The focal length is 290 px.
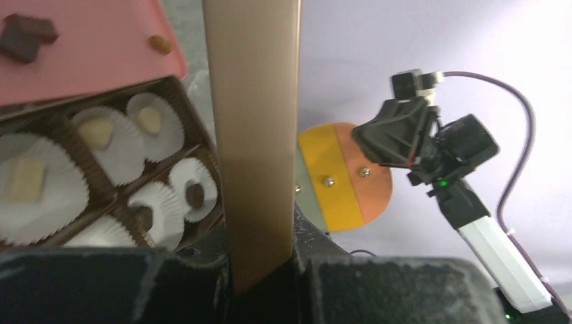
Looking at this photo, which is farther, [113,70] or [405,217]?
[405,217]

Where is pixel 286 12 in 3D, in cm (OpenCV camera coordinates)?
(0.0, -2.5, 4.9)

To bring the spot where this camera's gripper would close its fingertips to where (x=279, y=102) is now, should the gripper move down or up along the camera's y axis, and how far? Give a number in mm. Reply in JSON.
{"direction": "up", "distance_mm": 29}

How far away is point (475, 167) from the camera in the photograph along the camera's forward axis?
1.429 ft

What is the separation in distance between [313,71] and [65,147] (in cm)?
67.0

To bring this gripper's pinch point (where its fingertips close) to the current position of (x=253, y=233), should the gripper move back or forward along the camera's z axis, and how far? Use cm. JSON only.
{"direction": "back", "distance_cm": 8.1}

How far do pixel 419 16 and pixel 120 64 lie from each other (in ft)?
2.204

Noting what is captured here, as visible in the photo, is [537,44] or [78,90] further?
[537,44]

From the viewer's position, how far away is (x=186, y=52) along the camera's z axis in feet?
1.676

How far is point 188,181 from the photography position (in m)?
0.418

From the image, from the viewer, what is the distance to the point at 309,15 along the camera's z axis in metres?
0.791

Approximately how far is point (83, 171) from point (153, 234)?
113 millimetres

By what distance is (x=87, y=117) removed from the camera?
29.3cm

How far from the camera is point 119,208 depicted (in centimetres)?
27.9

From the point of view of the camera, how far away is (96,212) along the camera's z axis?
0.859 ft

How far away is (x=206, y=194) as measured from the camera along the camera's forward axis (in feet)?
1.402

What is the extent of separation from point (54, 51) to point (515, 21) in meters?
0.847

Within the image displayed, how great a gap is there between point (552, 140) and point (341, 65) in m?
0.525

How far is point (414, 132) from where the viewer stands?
1.274 ft

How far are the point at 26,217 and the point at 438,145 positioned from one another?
0.502 metres

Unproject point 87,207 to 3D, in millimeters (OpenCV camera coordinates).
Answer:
(-186, 41, 270)

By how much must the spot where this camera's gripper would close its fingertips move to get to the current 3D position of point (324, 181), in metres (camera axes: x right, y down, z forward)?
(0.087, 0.019, 0.457)

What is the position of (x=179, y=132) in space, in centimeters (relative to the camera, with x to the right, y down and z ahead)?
(-14.7, -4.3, 40.4)

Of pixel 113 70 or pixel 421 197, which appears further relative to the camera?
pixel 421 197

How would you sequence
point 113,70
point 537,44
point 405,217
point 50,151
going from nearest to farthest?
point 50,151 → point 113,70 → point 537,44 → point 405,217

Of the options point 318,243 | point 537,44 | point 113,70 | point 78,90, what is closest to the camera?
point 318,243

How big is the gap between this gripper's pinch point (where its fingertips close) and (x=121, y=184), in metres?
0.230
